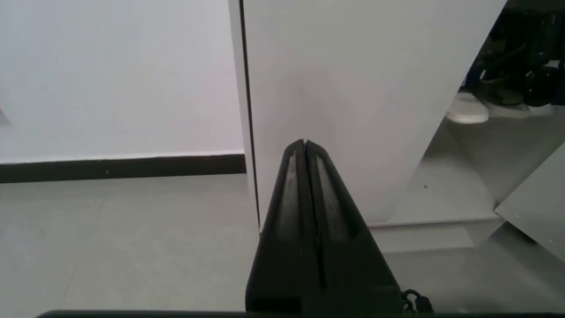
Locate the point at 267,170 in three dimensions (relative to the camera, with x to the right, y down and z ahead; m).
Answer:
(-0.022, 0.016, 0.395)

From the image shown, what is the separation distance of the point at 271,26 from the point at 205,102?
1.262 feet

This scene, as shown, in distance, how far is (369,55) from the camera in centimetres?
28.8

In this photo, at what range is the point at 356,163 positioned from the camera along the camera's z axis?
1.328 feet

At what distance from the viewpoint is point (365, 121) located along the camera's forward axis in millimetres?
349

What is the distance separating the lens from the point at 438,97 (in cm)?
33.2

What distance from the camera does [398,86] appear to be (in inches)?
12.51

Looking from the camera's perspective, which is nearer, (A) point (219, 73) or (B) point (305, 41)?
(B) point (305, 41)

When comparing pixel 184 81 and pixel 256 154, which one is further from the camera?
pixel 184 81

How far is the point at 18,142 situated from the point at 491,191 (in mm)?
1044

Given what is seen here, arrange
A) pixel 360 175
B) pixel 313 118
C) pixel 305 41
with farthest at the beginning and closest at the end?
pixel 360 175 > pixel 313 118 > pixel 305 41

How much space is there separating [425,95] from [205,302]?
53.6 centimetres

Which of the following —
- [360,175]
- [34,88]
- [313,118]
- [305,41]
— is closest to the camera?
[305,41]

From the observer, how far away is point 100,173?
70.5 cm

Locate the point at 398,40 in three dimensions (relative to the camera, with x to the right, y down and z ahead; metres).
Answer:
(0.113, -0.115, 0.280)

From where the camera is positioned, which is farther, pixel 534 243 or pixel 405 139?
pixel 534 243

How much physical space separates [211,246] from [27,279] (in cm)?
38.0

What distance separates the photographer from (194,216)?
68.0cm

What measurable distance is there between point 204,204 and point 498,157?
64.7cm

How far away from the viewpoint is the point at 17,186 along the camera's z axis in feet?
2.327

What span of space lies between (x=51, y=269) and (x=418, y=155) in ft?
2.457

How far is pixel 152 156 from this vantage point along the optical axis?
0.696 metres

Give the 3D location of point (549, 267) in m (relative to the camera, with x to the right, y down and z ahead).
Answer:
(0.611, 0.249, 0.651)
